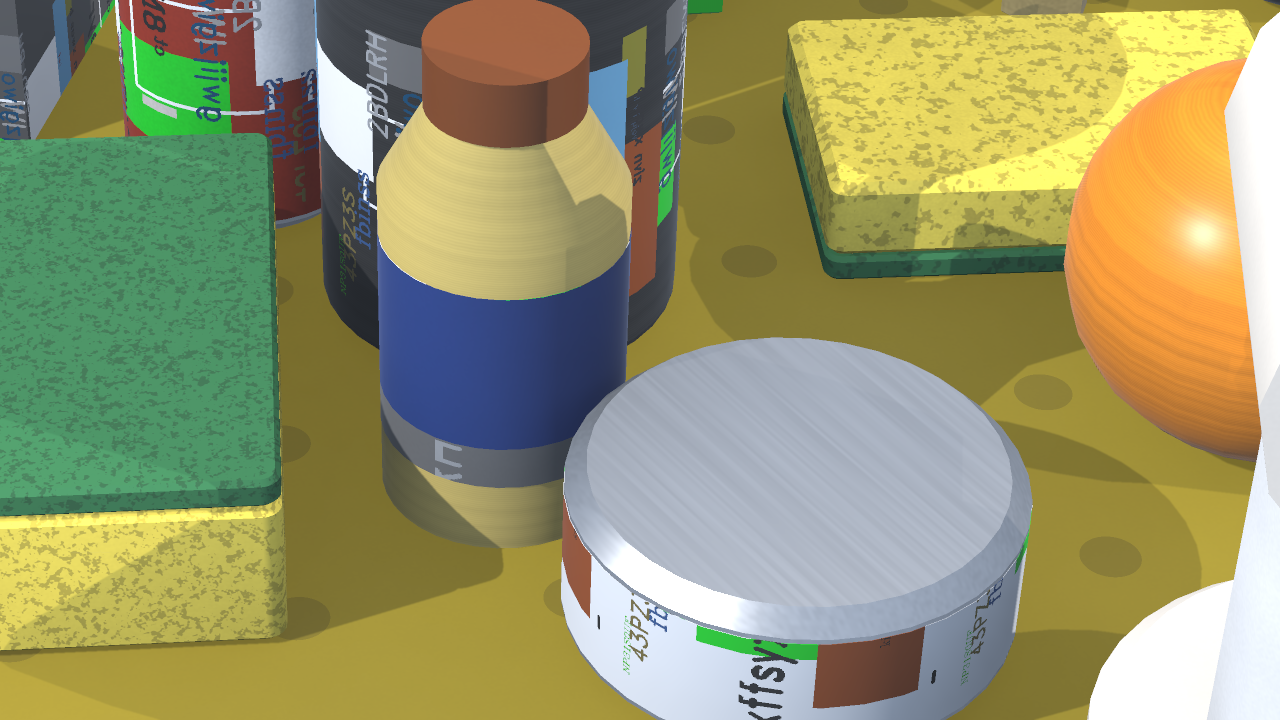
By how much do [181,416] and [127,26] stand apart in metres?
0.12

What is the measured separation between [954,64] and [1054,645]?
0.543 feet

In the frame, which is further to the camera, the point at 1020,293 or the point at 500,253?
the point at 1020,293

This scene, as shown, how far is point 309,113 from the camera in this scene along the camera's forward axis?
673 millimetres

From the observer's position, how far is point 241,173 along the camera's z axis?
63.9 cm

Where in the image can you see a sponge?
[971,128]

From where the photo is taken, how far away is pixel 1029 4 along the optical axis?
30.17 inches

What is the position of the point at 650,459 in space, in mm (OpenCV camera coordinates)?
(2, 18, 577)

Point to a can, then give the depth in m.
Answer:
[793,537], 0.561 m

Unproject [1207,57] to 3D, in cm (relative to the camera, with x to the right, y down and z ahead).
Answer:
(12.7, -6.8, 71.4)

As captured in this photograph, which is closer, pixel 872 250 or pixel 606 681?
pixel 606 681

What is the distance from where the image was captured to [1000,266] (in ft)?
2.25

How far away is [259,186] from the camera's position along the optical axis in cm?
63.6

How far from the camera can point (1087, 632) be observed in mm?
596

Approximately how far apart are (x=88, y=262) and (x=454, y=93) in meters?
0.09

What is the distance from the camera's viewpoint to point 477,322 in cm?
57.8

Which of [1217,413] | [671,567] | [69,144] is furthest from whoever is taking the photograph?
[69,144]

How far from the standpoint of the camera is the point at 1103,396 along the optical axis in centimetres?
65.4

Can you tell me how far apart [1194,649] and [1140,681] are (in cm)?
1.3
